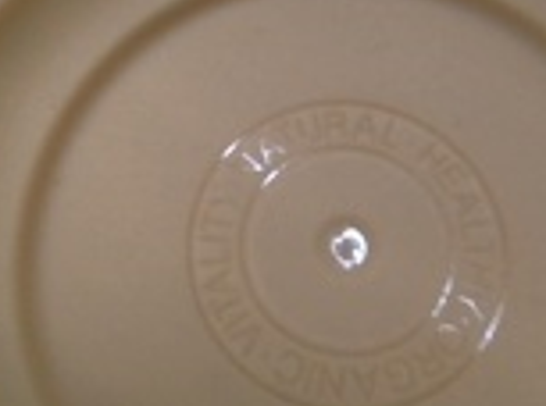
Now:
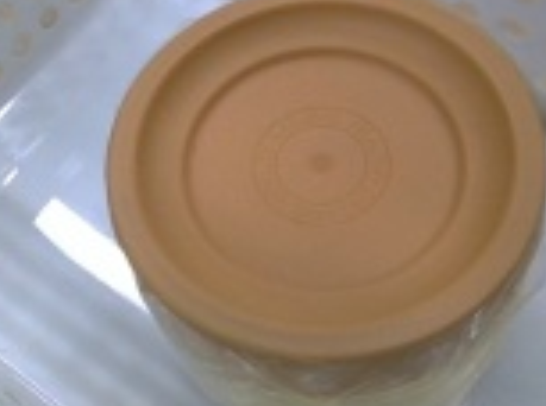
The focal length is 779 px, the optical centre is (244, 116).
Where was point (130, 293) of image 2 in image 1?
hidden
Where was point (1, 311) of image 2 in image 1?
hidden
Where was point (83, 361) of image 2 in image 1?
hidden
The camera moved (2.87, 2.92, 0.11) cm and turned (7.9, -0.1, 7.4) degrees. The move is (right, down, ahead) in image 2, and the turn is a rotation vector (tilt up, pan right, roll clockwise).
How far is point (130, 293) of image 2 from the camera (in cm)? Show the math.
In image 1: hidden, so can't triangulate
Depth ≈ 22.5 cm
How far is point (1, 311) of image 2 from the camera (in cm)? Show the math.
In image 1: hidden, so can't triangulate
Depth ≈ 22.6 cm
